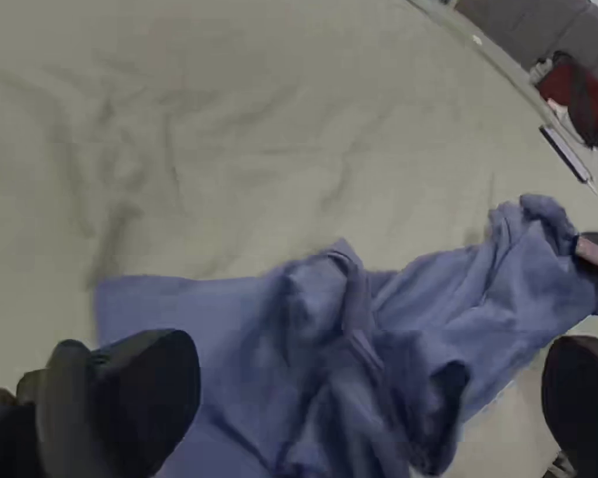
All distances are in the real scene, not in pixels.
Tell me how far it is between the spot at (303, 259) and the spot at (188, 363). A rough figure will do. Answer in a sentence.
The distance separating the spot at (303, 259) and the spot at (188, 363) is roughly 14 cm.
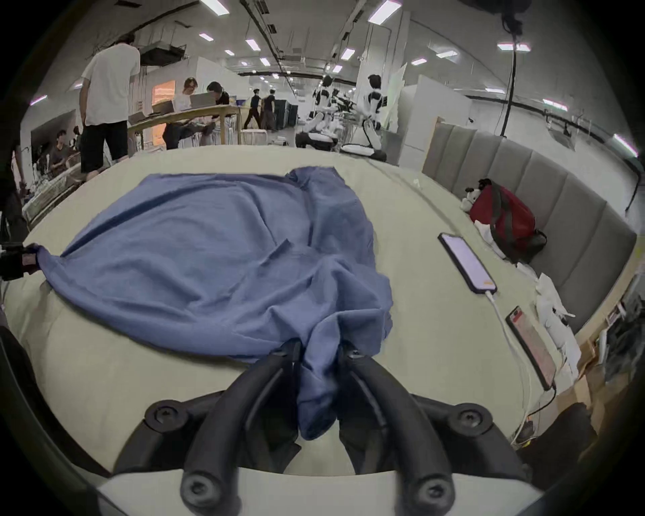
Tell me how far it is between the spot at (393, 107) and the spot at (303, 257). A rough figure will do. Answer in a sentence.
The distance separating the spot at (393, 107) and the spot at (303, 257) is roughly 371 cm.
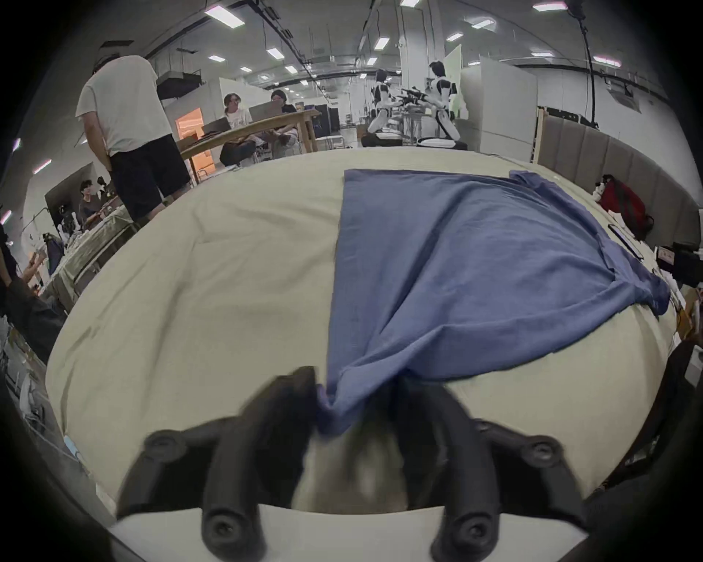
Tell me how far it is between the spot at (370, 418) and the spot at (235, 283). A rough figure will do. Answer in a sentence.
The distance separating the spot at (370, 418) and the spot at (235, 283) is roughly 19 cm.
